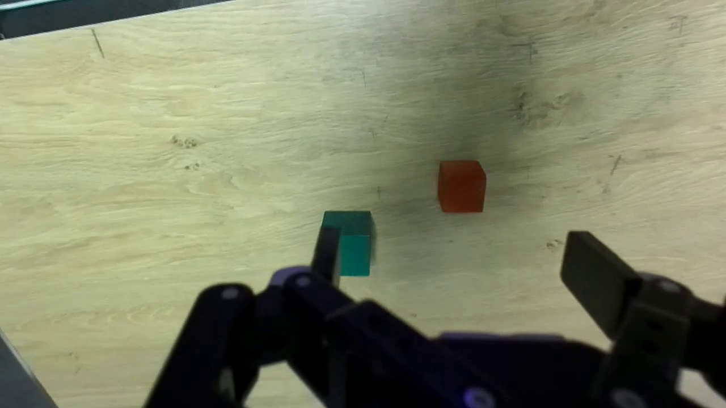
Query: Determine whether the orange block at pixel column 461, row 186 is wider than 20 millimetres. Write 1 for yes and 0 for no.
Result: 1
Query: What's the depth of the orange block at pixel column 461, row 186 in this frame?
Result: Close to 0.401 metres.
